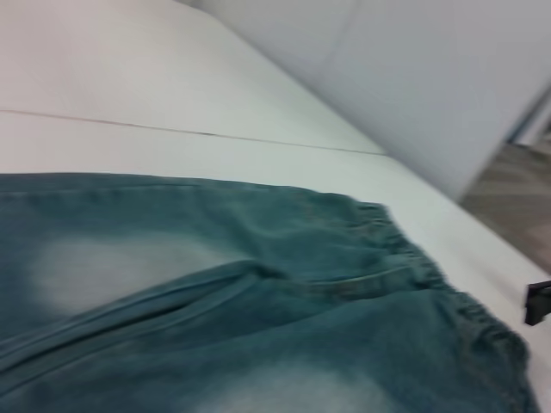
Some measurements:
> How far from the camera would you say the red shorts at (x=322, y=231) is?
I don't see the red shorts anywhere in the frame.
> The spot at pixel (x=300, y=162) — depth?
The spot at pixel (x=300, y=162) sits 71.1 centimetres from the camera.
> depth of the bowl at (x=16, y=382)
No bowl in view, so I can't say.
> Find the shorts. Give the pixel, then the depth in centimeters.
(x=258, y=311), 36.1 centimetres
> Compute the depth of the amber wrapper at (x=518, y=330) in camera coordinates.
I can't find the amber wrapper in this picture.
